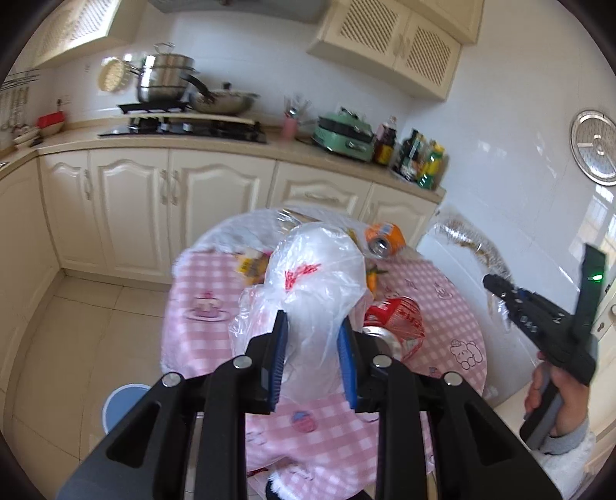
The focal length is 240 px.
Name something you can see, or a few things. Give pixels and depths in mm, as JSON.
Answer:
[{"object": "cabinets", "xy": [127, 200], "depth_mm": 746}, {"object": "stove pots", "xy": [166, 83], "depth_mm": 690}, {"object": "round tabletop", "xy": [454, 315], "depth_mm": 401}]

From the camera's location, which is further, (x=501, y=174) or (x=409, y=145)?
(x=409, y=145)

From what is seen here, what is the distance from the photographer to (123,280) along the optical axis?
98.2 cm

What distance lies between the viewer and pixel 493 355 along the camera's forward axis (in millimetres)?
683

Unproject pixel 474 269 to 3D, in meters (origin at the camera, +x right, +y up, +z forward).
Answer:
(0.708, -0.052, 0.844)

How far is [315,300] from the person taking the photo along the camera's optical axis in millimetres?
130

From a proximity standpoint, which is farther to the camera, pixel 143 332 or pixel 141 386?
pixel 143 332

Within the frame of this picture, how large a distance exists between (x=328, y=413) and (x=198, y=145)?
2.813 feet

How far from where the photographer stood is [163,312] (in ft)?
3.247

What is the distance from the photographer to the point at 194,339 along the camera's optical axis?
0.234 metres

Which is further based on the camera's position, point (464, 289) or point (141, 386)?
point (464, 289)

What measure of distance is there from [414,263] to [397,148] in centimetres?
91.6

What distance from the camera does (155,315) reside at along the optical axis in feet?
3.132

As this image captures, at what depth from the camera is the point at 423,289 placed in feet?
1.480

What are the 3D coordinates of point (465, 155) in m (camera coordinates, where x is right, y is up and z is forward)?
(0.754, 0.495, 0.890)

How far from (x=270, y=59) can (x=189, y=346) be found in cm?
140.9

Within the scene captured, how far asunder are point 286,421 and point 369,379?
0.170 m

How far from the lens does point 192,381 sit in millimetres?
67
